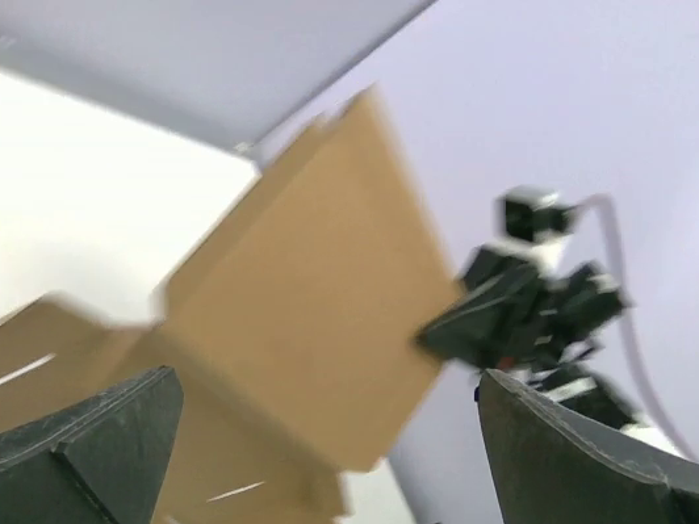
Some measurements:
Right now, the cardboard at (298,305) is 14.0 cm from the gripper tips.
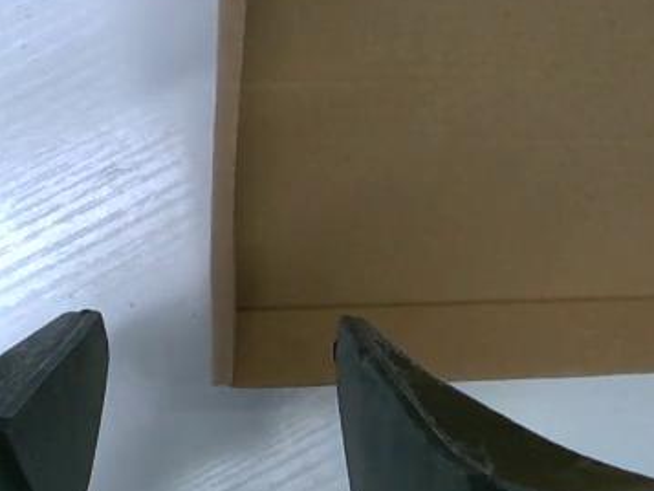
Right now, the cardboard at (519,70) is 9.5 cm from the gripper tips.
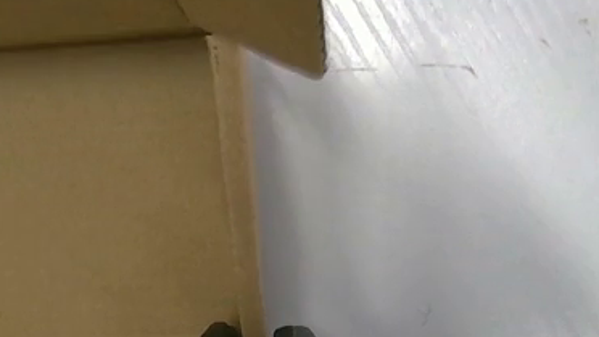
Right now, the brown cardboard box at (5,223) is 6.4 cm from the gripper tips.
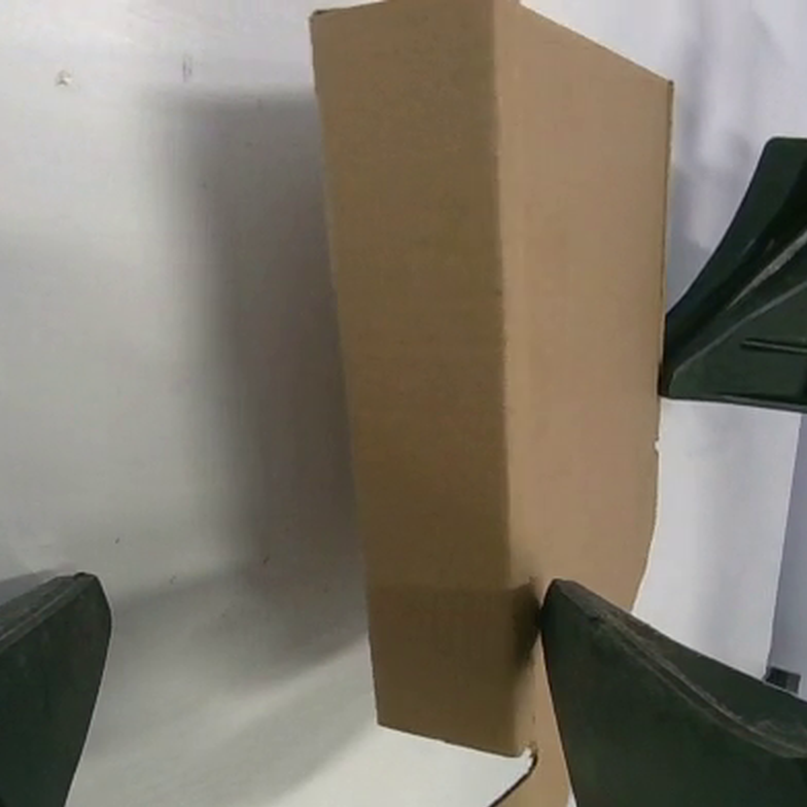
Right now, the cardboard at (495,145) is 8.0 cm from the gripper tips.
